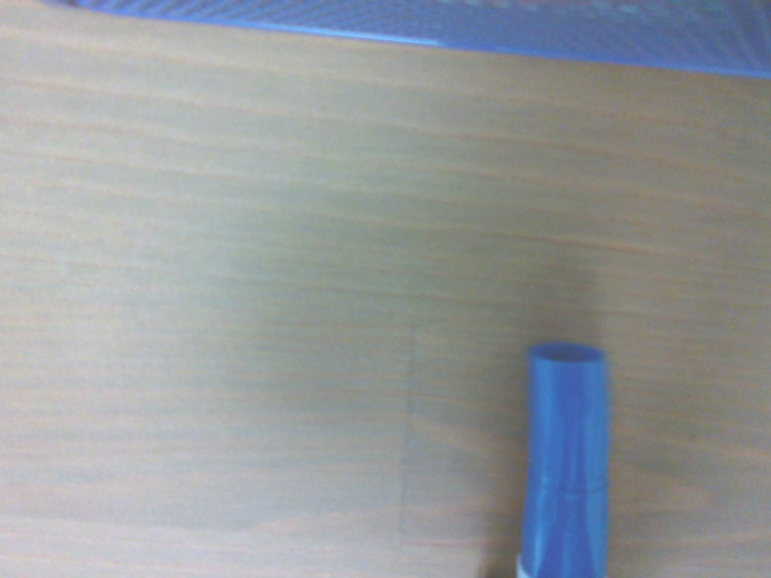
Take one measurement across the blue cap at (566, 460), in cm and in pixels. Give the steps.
Physical size: about 1.4 cm
Edge pixels: (528, 459), (608, 463)
Size in the image = sqrt((608 - 528)^2 + (463 - 459)^2) = 80 px
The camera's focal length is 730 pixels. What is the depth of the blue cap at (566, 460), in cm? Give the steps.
Depth = focal length * physical size / size in the image = 730 * 1.4 / 80 = 12.8 cm
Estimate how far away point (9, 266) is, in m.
0.13
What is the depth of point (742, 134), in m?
0.12
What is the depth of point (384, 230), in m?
0.13
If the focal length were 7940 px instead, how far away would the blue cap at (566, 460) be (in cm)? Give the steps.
Depth = focal length * physical size / size in the image = 7940 * 1.4 / 80 = 138.9 cm
